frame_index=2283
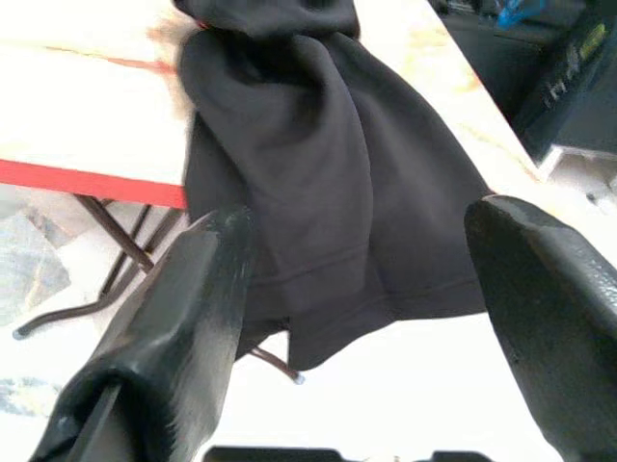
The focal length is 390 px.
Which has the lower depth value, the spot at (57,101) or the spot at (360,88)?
The spot at (57,101) is nearer.
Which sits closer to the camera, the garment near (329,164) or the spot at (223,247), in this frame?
The spot at (223,247) is closest.
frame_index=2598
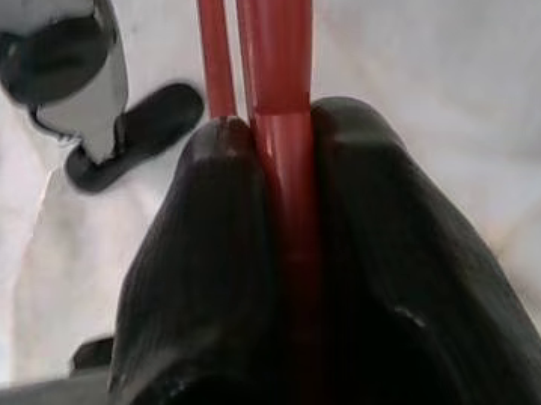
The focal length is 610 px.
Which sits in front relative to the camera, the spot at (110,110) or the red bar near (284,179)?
Should be the red bar near (284,179).
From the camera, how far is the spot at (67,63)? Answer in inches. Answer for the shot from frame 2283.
Roughly 9.2 inches from the viewpoint.
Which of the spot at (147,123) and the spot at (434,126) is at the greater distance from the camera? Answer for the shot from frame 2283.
It's the spot at (434,126).
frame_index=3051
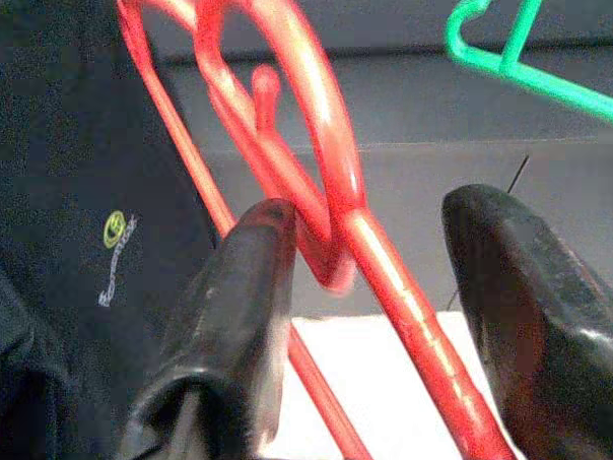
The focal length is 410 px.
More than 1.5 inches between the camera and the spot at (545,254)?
Yes
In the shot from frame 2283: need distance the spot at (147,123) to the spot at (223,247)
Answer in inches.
I get 6.1 inches.
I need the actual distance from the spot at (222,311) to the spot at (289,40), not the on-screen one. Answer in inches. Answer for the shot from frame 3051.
Roughly 2.3 inches.
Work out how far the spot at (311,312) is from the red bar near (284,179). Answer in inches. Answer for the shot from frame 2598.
Straight line: 0.6 inches.
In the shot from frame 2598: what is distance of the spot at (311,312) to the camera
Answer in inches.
Maybe 2.8 inches.
